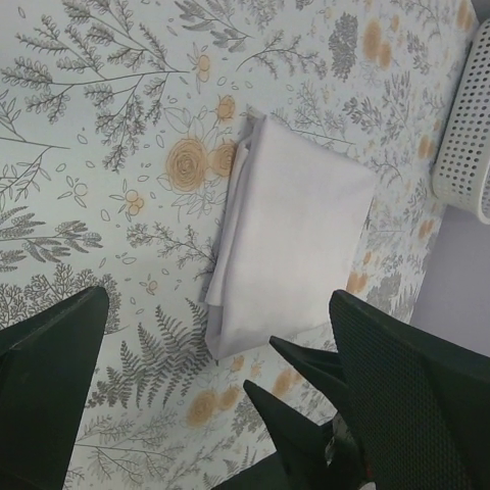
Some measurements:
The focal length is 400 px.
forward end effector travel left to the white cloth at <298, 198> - 19.2 centimeters.
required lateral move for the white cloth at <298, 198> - Right.
